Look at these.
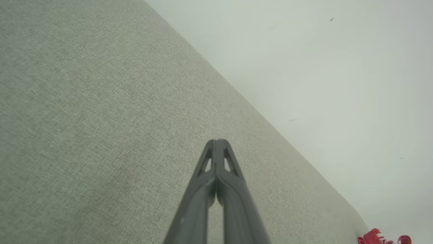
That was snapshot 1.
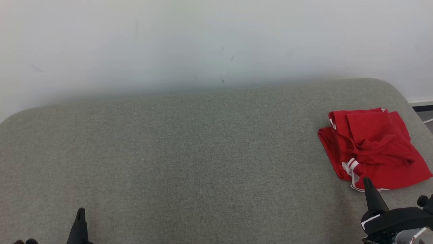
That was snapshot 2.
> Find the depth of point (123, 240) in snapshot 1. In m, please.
Roughly 0.129 m from the viewpoint.
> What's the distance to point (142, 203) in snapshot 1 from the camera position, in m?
0.147 m or so.
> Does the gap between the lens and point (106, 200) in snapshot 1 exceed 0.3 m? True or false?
False
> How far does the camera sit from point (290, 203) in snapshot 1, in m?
0.282 m, roughly.
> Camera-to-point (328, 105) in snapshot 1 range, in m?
Around 0.603 m.
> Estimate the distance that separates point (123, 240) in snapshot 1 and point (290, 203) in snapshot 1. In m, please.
I get 0.225 m.
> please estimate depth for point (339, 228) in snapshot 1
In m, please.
I'd say 0.358 m.
